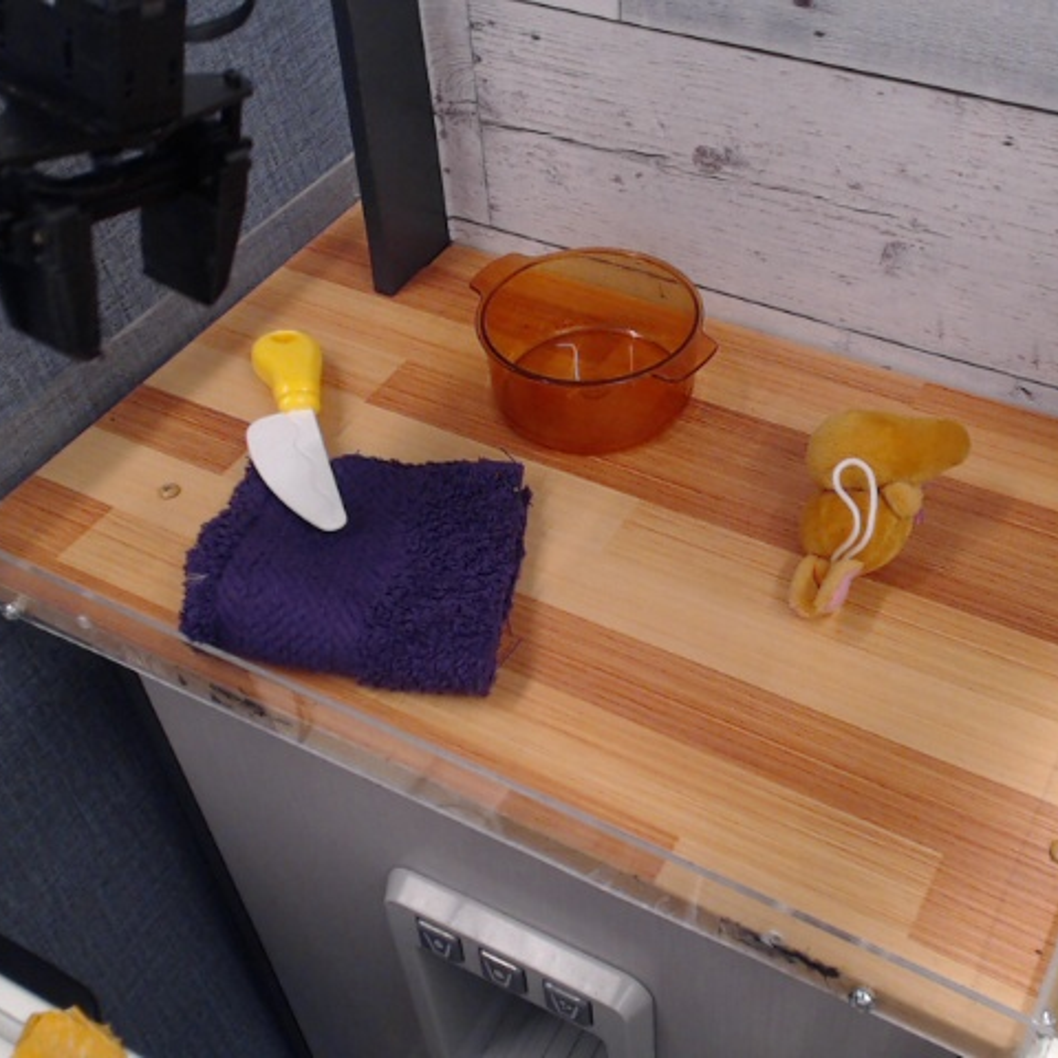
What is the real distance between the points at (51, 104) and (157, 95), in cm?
2.8
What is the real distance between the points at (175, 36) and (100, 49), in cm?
2.3
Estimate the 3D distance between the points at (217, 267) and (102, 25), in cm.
9.1
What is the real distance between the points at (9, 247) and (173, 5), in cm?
7.7
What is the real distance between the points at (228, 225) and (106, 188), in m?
0.045
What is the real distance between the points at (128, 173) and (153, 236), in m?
0.042
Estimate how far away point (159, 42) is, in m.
0.358
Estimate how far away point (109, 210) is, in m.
0.379
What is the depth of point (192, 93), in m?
0.393
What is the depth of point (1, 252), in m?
0.351
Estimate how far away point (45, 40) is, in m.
0.354
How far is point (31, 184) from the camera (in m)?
0.352
